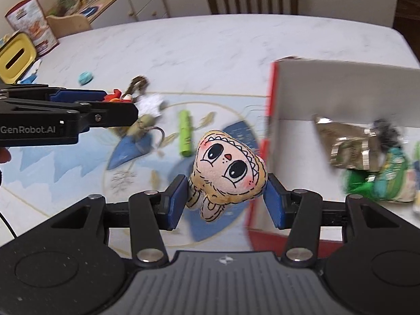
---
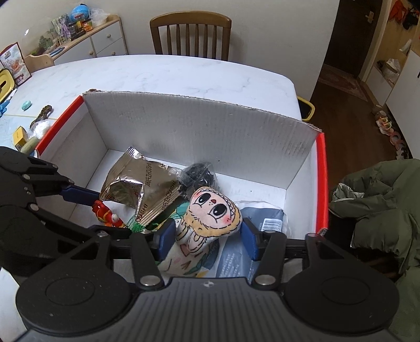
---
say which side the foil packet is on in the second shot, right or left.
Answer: left
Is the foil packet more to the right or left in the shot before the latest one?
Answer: right
